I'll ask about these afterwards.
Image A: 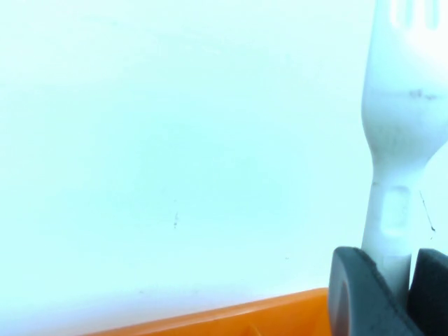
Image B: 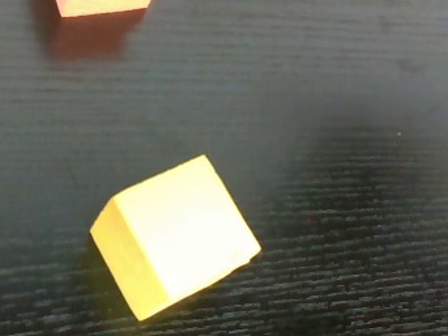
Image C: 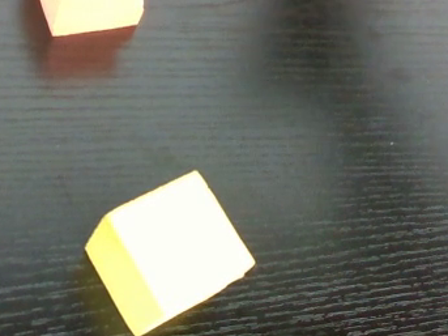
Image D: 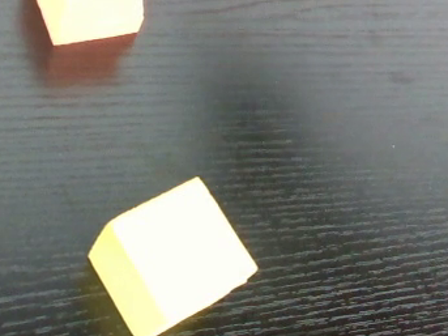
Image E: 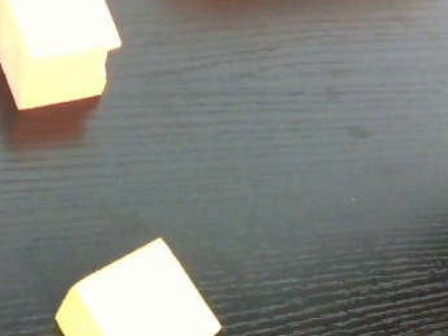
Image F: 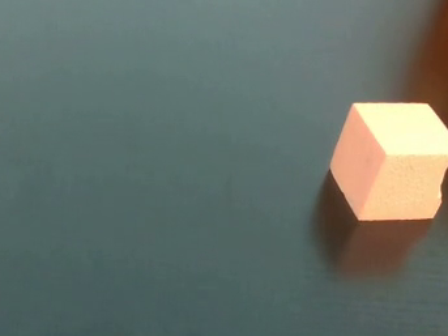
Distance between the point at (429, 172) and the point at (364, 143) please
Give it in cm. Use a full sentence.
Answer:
A straight line from the point at (429, 172) to the point at (364, 143) would be 2.9 centimetres long.
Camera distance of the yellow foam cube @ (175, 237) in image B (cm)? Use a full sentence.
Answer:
From the look of it, the yellow foam cube @ (175, 237) in image B is 24.2 centimetres from the camera.
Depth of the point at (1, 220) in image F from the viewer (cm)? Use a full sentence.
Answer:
The distance between the lens and the point at (1, 220) in image F is 30.8 centimetres.
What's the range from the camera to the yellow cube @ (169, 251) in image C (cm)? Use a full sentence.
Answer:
Looking through the camera, the yellow cube @ (169, 251) in image C is about 24.3 centimetres away.
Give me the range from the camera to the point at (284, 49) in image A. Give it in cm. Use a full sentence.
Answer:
The point at (284, 49) in image A appears at a camera distance of 31.0 centimetres.
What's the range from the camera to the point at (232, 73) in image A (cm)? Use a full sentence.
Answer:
The camera depth at the point at (232, 73) in image A is 29.0 centimetres.
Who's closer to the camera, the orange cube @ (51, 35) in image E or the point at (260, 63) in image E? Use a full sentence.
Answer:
Of the point at (260, 63) in image E and the orange cube @ (51, 35) in image E, the one nearer the lens is the orange cube @ (51, 35) in image E.
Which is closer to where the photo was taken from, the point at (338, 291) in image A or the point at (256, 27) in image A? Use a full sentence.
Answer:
Of the two, the point at (338, 291) in image A and the point at (256, 27) in image A, the one nearest the camera is the point at (338, 291) in image A.
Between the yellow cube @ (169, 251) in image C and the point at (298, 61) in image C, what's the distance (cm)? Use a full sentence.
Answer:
The distance of the yellow cube @ (169, 251) in image C from the point at (298, 61) in image C is about 13.3 centimetres.
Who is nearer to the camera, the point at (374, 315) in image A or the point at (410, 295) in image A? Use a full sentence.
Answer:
Looking at the point at (374, 315) in image A and the point at (410, 295) in image A, what sits nearer the lens is the point at (374, 315) in image A.
